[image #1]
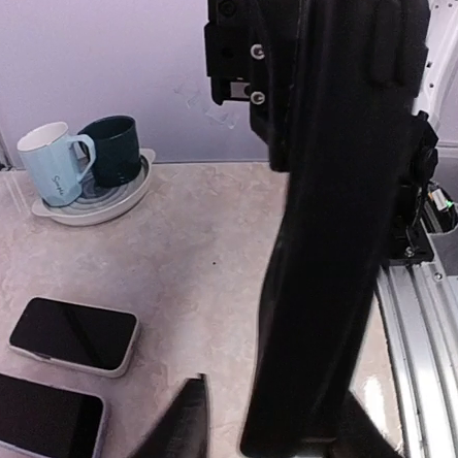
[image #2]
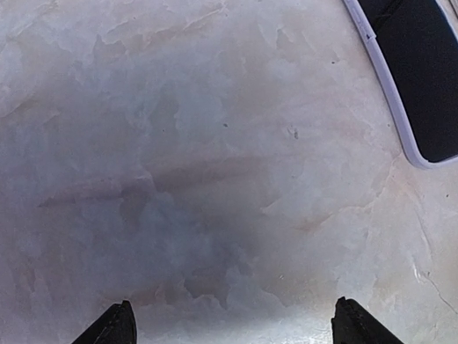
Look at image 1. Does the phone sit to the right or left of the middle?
left
